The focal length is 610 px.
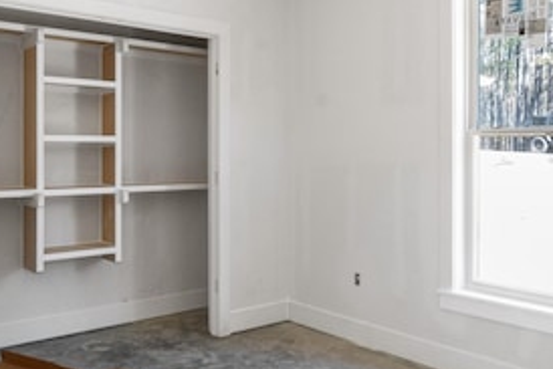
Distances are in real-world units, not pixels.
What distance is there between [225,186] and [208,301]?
1062 mm

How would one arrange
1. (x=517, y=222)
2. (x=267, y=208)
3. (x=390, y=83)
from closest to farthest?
(x=517, y=222) → (x=390, y=83) → (x=267, y=208)

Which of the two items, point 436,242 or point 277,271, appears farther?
point 277,271

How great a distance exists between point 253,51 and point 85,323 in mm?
2401

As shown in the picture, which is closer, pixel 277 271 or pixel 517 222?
pixel 517 222

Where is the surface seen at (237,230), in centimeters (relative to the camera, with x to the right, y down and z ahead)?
(-28, 34, 461)

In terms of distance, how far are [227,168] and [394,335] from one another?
1678mm

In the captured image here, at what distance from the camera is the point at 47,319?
4509mm

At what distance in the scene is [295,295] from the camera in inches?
191

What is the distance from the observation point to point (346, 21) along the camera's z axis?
4323 millimetres

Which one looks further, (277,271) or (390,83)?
(277,271)

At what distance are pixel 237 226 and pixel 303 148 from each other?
790 mm

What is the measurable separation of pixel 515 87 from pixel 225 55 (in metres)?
2.09

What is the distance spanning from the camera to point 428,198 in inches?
149

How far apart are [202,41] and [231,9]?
0.66m

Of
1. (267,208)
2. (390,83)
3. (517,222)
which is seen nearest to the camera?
(517,222)

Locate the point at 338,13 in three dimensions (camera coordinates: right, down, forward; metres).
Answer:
(0.46, -1.25, 4.39)

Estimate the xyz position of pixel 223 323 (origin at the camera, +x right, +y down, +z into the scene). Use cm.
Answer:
(-37, 100, 448)

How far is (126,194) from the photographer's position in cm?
448

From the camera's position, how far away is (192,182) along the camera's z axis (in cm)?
520

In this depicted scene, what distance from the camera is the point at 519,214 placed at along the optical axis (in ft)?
11.1

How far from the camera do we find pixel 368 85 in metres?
4.16

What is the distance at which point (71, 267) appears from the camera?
4677 millimetres
